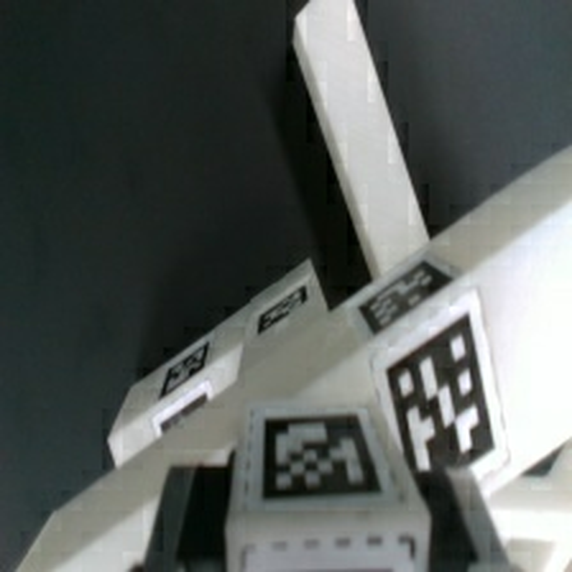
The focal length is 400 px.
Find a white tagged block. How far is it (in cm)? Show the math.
Pixel: (330, 44)
Endpoints: (329, 144), (392, 123)
Apparent size = √((392 - 329)² + (144 - 123)²) = 66 px
Actual size ≈ 2.4 cm
Depth = focal length × actual size / apparent size = 400 × 2.4 / 66 = 14.5 cm
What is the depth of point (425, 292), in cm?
9.9
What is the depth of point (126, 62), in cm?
17.7
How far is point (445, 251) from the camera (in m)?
0.108
